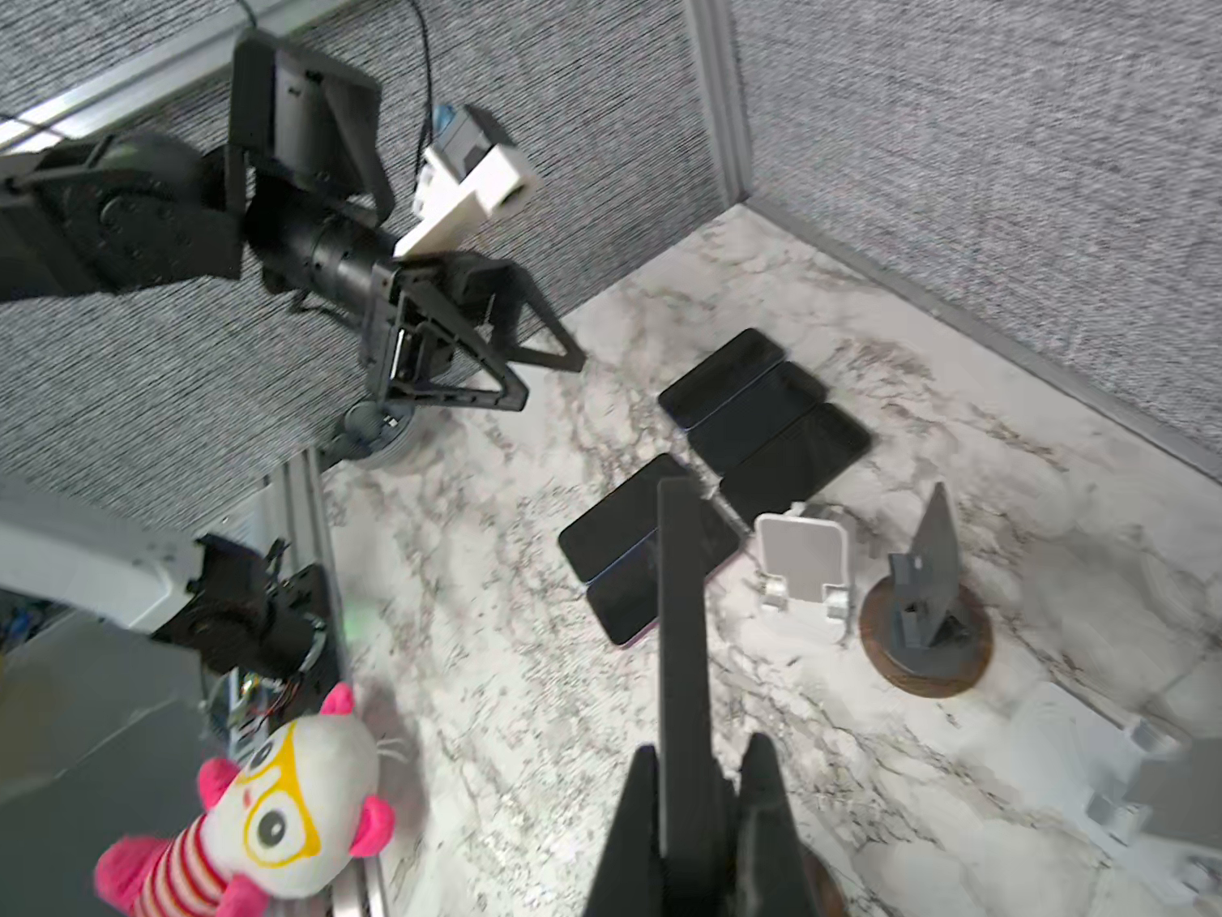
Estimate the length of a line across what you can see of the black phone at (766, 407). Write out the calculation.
Actual size ≈ 14.6 cm
Edge pixels: (701, 457), (809, 374)
Size in pixels = sqrt((809 - 701)^2 + (457 - 374)^2) = 136 px
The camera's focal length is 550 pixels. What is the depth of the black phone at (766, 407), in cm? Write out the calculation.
Distance from the camera = focal length * actual size / size in pixels = 550 * 14.6 / 136 = 59.0 cm
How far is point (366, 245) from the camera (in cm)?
33.1
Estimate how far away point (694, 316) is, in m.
0.709
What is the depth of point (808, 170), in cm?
74.1
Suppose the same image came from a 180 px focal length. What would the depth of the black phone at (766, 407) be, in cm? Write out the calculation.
Distance from the camera = focal length * actual size / size in pixels = 180 * 14.6 / 136 = 19.3 cm
